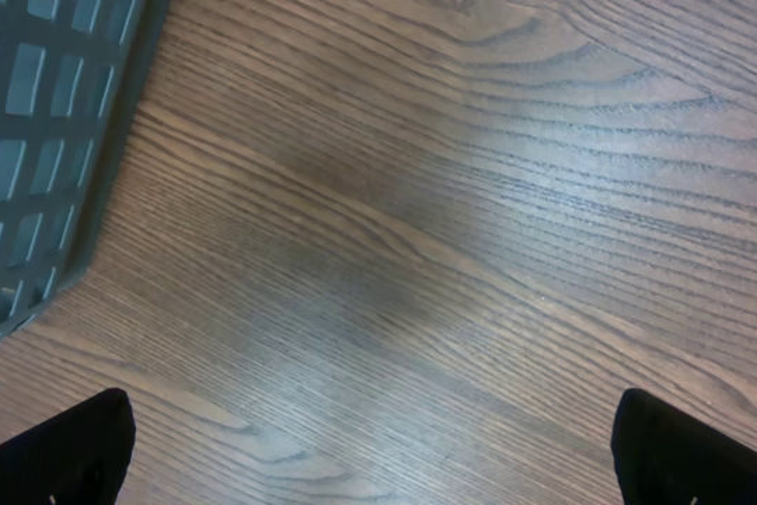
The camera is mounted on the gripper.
The gripper must shift which way to line up with the grey basket at [32, 65], left or right?
left
Gripper-frame vertical error to the grey basket at [32, 65]? (in mm) Number only. Use signs: + is down.
-62
